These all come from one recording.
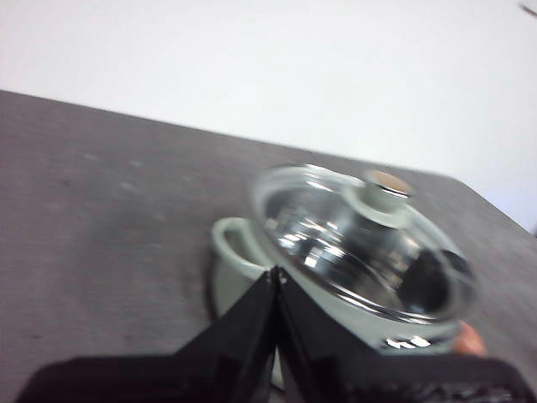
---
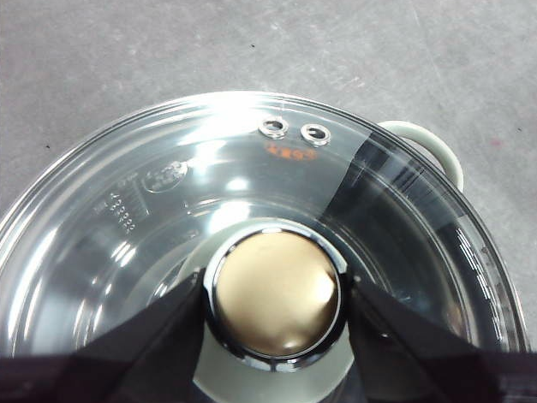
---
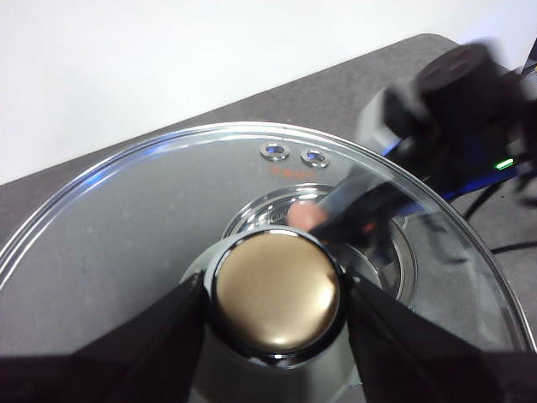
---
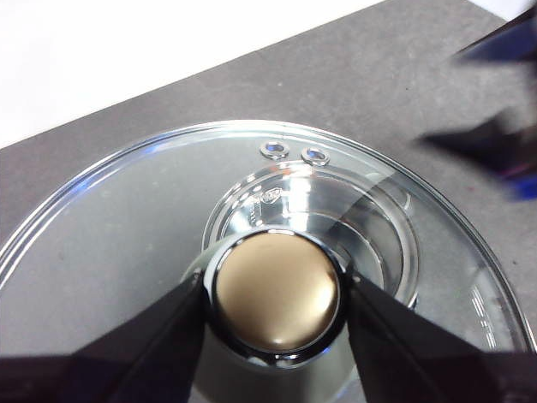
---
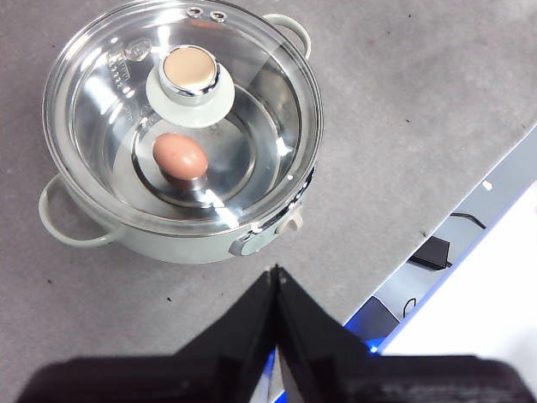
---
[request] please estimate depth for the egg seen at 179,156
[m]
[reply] Looks like 0.395 metres.
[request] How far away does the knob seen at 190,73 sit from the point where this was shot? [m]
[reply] Roughly 0.302 metres.
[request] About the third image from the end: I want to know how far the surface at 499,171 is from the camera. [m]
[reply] About 0.315 metres from the camera.
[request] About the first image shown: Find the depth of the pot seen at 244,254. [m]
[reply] 0.338 metres, roughly.
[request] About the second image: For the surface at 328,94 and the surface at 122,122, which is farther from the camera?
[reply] It's the surface at 328,94.
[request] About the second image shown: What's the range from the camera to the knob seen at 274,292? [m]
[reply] It's about 0.114 metres away.
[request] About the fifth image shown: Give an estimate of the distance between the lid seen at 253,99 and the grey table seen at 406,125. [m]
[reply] Best guess: 0.229 metres.
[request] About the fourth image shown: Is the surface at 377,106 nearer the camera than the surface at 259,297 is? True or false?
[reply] false
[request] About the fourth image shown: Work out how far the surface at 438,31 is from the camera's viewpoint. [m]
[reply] Somewhere near 0.907 metres.
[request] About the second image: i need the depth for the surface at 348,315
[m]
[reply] Its depth is about 0.124 metres.
